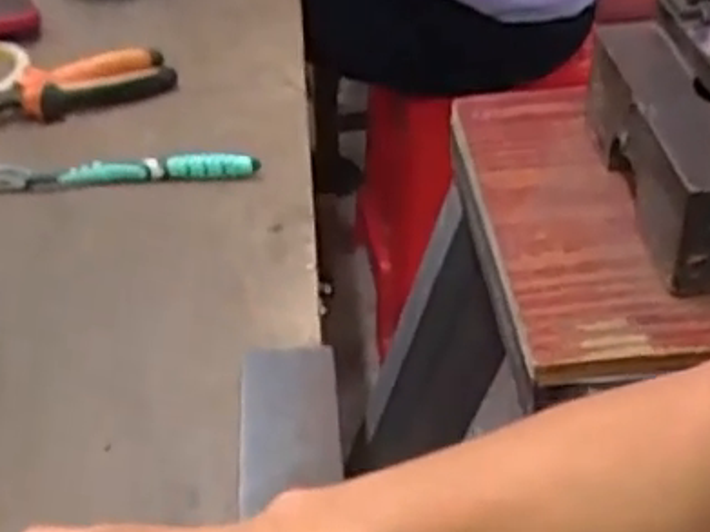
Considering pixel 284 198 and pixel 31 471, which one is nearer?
pixel 31 471

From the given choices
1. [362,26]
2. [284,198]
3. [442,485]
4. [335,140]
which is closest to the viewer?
[442,485]

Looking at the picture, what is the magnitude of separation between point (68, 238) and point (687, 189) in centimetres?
37.6

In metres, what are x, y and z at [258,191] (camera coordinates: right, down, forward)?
(-0.064, -0.049, 0.665)

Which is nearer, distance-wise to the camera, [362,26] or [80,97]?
[80,97]

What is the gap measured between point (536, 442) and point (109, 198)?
14.44 inches

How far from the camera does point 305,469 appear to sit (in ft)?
1.58

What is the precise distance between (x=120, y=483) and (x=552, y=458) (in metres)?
0.21

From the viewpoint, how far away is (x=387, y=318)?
1484mm

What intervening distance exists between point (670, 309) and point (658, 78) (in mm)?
159

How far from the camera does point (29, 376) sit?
54.2 centimetres

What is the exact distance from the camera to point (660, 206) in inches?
23.41

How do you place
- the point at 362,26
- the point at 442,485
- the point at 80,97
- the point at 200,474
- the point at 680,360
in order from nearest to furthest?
1. the point at 442,485
2. the point at 200,474
3. the point at 680,360
4. the point at 80,97
5. the point at 362,26

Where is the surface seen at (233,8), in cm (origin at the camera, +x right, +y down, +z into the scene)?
(-10.5, -22.3, 86.7)

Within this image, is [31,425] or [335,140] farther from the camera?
[335,140]

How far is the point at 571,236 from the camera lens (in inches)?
26.39

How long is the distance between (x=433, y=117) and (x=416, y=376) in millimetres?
488

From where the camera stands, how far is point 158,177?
0.68 m

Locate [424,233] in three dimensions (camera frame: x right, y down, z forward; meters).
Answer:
(0.100, -0.047, 1.468)

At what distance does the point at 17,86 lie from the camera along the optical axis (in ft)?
2.41

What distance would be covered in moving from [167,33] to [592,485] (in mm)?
561

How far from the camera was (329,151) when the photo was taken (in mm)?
1816

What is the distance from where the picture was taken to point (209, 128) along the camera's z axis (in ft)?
2.41
